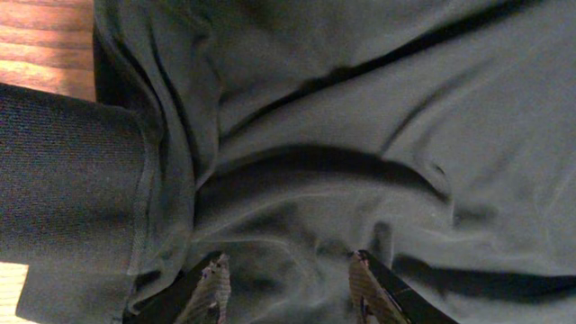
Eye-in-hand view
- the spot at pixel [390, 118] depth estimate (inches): 8.1
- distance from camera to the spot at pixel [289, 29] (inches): 7.1
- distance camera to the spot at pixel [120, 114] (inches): 6.0
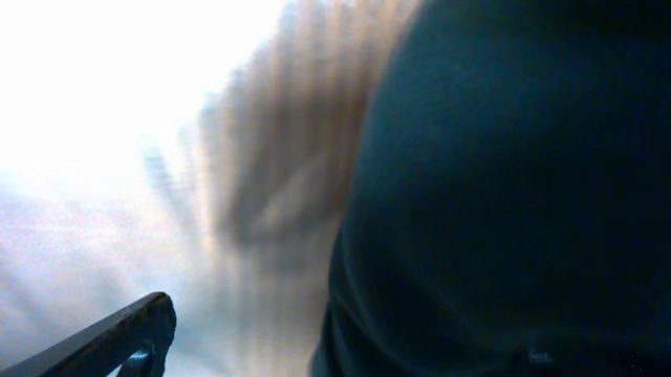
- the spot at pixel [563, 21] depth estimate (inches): 2.8
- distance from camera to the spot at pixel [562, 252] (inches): 3.6
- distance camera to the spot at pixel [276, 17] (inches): 2.8
